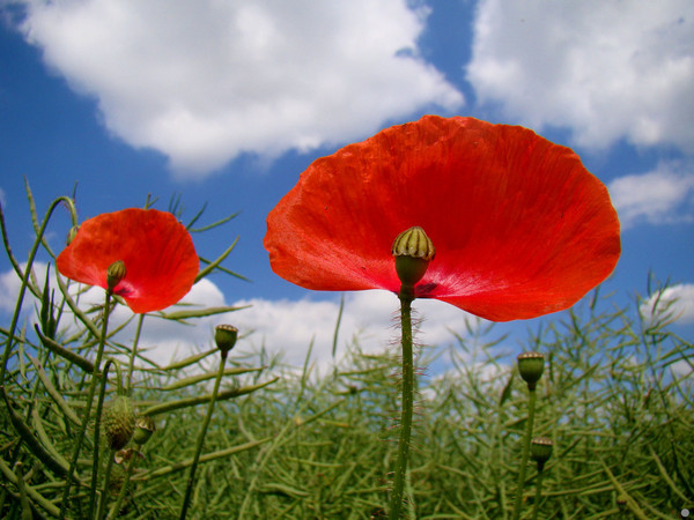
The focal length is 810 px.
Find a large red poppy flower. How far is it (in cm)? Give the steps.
Location: (462, 206)
Endpoints: (271, 213), (618, 227)
Size in pixels = sqrt((618 - 271)^2 + (227 - 213)^2) = 347 px
Actual size ≈ 8.3 cm
Distance from the camera = focal length * actual size / size in pixels = 810 * 8.3 / 347 = 19.4 cm
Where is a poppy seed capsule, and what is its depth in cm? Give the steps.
Location: (412, 255)
Endpoints: (408, 287), (415, 225)
Size in pixels = sqrt((415 - 408)^2 + (287 - 225)^2) = 62 px
Actual size ≈ 1.3 cm
Distance from the camera = focal length * actual size / size in pixels = 810 * 1.3 / 62 = 17.0 cm
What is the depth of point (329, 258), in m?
0.196
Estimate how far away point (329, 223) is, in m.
0.197
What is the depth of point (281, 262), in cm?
19.5
